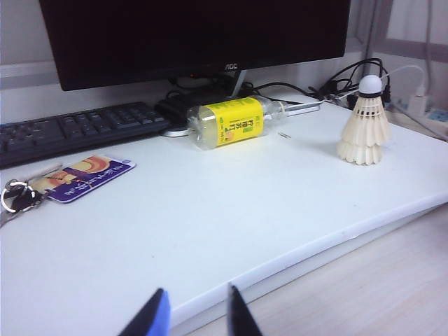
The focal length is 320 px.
length of the shuttlecock (centimetres): 9.7
viewer distance to the keyboard at column 31, row 140 (centimetres): 43.6
true distance the shuttlecock at column 366, row 131 to the keyboard at column 31, row 140 (centimetres): 45.0
